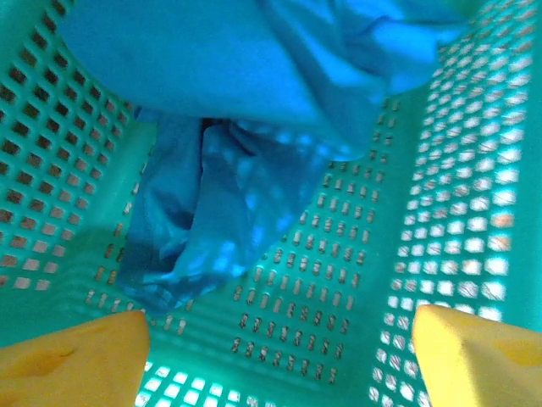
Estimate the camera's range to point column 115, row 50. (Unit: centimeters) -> Its depth is about 13.9 cm.
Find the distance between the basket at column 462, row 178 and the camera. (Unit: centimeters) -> 17.8 cm, roughly.
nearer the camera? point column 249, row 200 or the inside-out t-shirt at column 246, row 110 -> The inside-out t-shirt at column 246, row 110, it seems.
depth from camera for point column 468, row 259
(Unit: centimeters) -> Looks like 15.4 cm.
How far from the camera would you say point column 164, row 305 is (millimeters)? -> 205 mm.
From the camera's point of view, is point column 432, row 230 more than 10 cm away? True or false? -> True.
